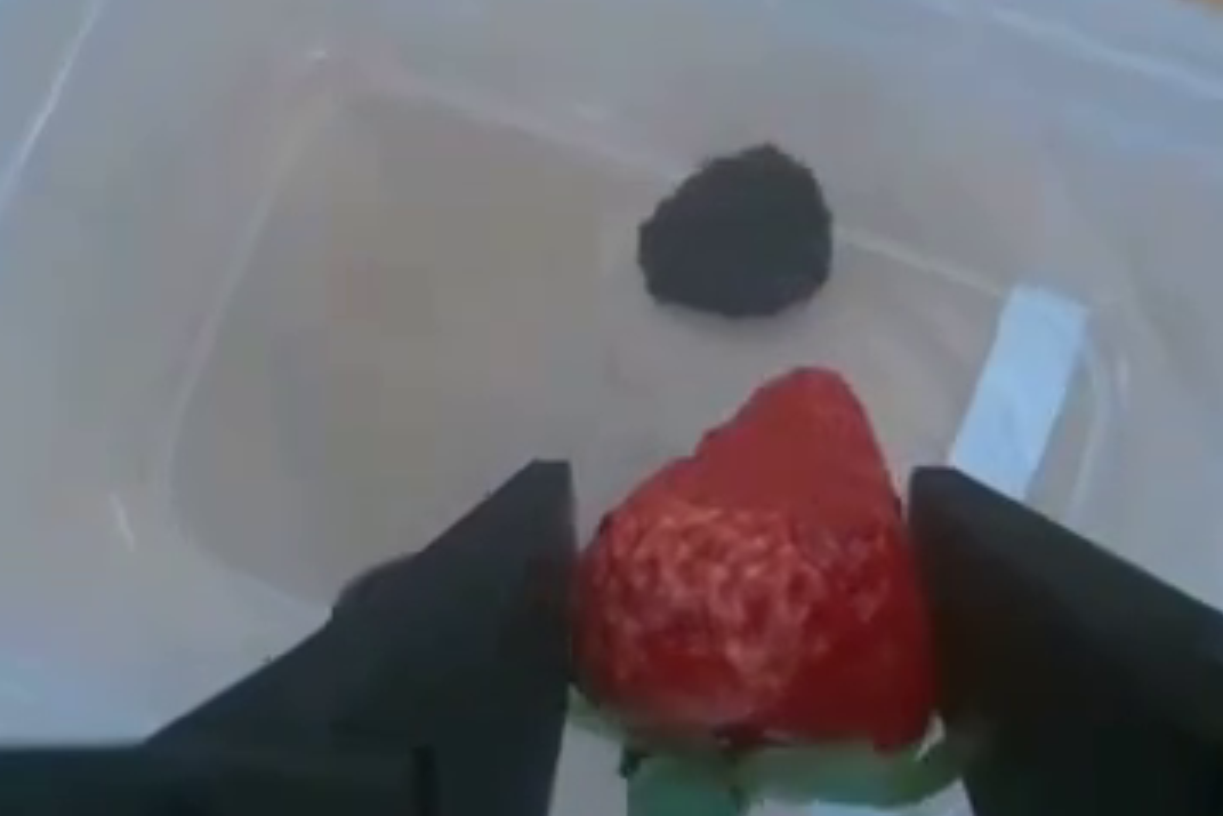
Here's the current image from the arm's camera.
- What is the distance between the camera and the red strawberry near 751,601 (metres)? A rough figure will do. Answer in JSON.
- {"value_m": 0.09}
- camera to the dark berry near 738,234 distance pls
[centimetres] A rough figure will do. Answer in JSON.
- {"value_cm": 15}
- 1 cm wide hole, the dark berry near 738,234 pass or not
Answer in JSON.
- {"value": false}
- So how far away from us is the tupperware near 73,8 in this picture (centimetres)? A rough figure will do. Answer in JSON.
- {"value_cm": 13}
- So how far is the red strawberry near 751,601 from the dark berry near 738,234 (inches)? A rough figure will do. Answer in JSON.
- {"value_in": 3}
